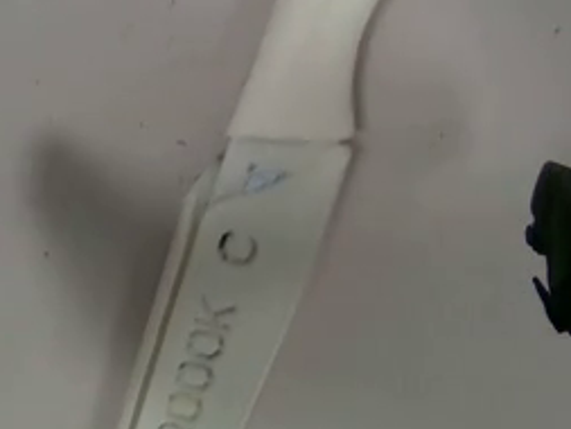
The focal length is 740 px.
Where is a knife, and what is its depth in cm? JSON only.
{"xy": [260, 202], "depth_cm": 14.2}
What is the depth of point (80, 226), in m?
0.147
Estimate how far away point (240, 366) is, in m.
0.150
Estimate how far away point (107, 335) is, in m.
0.153
